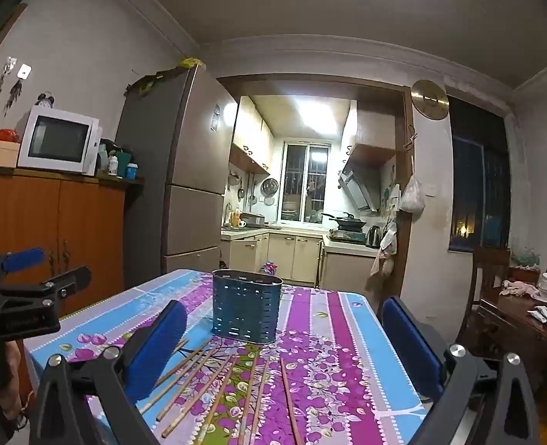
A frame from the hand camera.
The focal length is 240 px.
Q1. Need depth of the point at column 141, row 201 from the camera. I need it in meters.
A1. 1.118

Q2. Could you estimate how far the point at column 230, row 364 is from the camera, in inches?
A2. 14.6

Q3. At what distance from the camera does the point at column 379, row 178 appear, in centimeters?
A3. 233.1

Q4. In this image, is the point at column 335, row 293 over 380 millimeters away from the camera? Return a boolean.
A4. true

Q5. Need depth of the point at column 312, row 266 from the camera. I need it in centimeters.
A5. 328.8

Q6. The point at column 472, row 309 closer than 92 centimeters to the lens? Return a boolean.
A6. false

